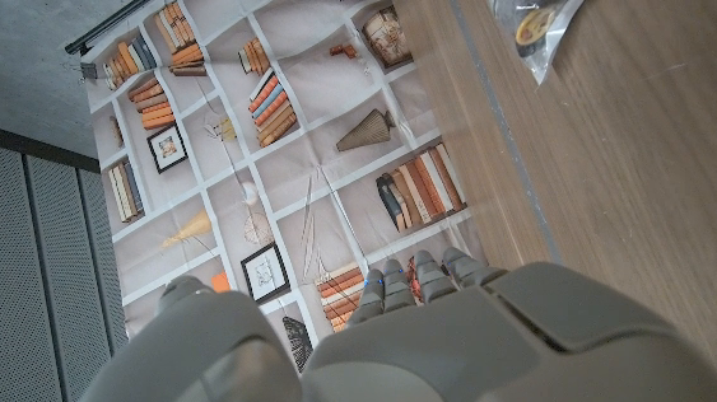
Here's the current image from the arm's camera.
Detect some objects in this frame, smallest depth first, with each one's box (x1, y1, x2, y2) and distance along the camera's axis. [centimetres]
1. clear plastic bag: [488, 0, 585, 84]; 18.9 cm
2. bookshelf print curtain: [84, 0, 483, 345]; 66.8 cm

